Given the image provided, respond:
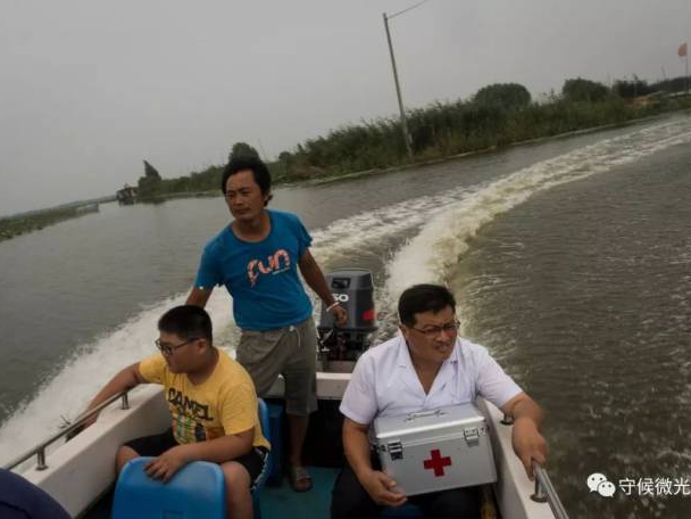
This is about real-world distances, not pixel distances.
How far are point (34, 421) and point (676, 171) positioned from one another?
9.41 m

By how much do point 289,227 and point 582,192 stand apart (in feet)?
24.9

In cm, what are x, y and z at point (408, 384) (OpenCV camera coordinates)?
(22, 43, 190)

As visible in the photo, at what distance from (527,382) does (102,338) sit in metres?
4.39

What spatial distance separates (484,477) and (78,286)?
8.28m

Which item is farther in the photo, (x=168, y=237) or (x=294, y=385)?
(x=168, y=237)

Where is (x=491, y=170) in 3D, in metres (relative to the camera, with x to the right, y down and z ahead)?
(3.58, -2.19, 13.55)

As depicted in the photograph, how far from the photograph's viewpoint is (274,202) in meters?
15.2

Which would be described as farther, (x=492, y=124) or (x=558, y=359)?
(x=492, y=124)

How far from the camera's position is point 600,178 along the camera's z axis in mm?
9751

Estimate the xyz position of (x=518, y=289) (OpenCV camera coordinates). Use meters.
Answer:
(1.61, 0.28, 5.12)

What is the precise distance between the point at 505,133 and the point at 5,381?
1933cm

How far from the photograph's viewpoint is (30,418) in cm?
440

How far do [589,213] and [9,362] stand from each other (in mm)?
7081

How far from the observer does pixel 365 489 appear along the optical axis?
72.7 inches

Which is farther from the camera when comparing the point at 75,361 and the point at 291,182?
the point at 291,182

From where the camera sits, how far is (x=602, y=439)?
9.74ft

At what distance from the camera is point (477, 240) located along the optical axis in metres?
7.19

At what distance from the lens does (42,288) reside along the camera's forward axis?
9.08m

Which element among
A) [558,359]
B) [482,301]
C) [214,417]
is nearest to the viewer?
[214,417]

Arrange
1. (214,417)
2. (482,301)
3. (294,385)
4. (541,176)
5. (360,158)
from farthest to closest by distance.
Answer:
(360,158) > (541,176) > (482,301) > (294,385) > (214,417)

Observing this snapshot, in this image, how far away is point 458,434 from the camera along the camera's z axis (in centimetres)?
174

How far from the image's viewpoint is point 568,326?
13.9 ft
